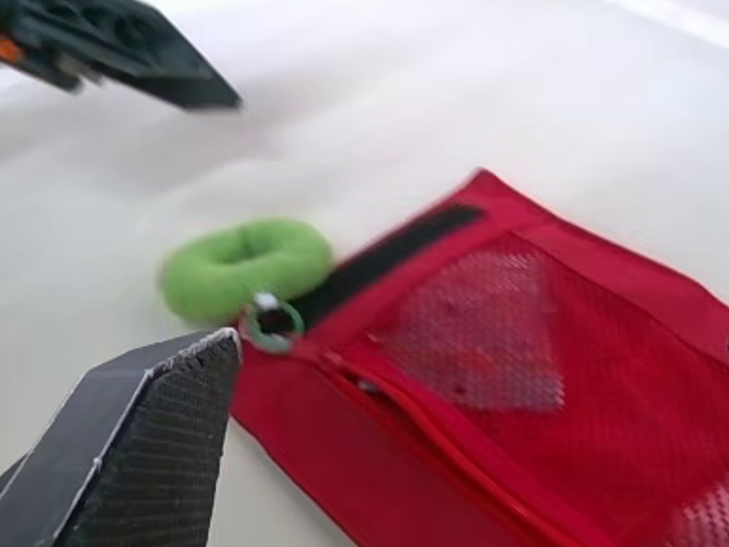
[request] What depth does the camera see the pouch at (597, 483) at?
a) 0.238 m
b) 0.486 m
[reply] a)
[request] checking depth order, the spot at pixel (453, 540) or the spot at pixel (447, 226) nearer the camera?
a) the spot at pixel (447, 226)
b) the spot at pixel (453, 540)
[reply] b)
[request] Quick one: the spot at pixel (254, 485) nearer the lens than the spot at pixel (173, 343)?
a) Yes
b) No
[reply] b)
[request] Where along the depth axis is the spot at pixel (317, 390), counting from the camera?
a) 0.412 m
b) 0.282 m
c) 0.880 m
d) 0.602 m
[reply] b)
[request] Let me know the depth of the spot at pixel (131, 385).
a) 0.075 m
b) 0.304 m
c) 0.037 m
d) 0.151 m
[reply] a)
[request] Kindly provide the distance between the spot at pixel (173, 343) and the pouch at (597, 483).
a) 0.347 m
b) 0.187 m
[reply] b)
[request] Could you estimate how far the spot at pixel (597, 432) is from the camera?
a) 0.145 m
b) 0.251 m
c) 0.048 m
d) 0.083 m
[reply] b)
